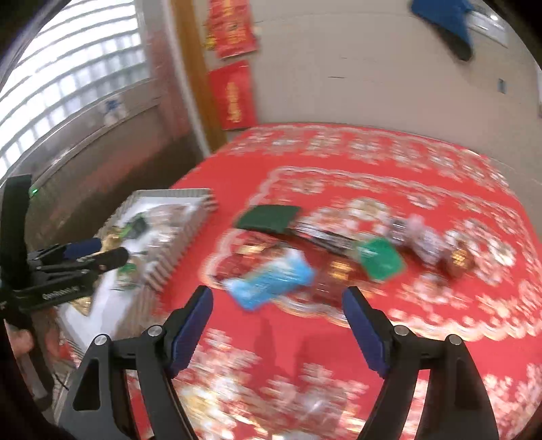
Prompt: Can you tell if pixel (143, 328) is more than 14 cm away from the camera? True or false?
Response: true

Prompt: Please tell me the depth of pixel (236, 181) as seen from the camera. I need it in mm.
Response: about 399 mm

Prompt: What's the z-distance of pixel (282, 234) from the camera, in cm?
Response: about 25.3 cm

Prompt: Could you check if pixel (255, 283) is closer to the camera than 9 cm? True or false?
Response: false

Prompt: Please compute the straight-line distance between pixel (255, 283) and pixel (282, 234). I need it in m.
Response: about 0.074 m

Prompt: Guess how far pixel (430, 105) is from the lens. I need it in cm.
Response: about 39.9 cm

